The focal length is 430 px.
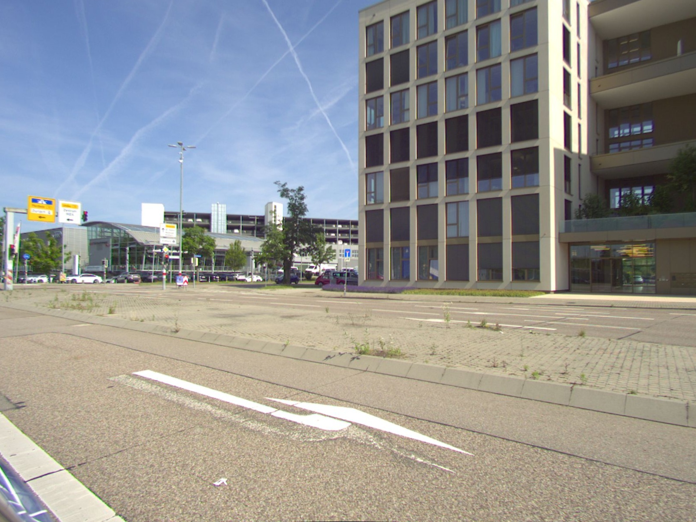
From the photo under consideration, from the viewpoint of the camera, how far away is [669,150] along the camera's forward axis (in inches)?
1421

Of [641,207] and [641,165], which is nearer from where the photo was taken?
[641,207]

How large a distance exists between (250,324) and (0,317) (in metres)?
10.2

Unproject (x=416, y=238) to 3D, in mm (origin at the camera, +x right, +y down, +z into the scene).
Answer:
(6011, -1905, 38251)

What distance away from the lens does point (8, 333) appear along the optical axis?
33.9 ft

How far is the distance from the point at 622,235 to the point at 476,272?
10365 mm

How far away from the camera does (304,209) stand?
5315 cm

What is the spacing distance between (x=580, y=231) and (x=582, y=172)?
804 cm

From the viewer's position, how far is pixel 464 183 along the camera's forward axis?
36.3m

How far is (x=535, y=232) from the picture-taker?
32.7m

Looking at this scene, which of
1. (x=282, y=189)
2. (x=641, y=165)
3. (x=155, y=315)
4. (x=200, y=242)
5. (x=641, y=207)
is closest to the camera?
(x=155, y=315)

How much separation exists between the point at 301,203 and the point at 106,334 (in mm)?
41614

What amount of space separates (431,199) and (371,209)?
5975 mm

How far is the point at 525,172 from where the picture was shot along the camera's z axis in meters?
33.3

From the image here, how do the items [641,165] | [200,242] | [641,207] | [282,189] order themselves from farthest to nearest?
[200,242], [282,189], [641,165], [641,207]

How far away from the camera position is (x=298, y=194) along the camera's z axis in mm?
50565

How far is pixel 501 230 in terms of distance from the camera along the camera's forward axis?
112ft

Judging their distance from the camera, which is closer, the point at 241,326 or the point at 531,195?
the point at 241,326

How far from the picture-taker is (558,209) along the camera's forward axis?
33425mm

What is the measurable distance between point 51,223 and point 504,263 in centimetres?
3505

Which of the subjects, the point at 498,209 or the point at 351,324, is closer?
the point at 351,324

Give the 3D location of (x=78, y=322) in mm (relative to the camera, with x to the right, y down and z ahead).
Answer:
(-7859, 1761, 12653)

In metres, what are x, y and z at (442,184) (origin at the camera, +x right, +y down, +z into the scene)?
(8.06, -6.32, 36.98)
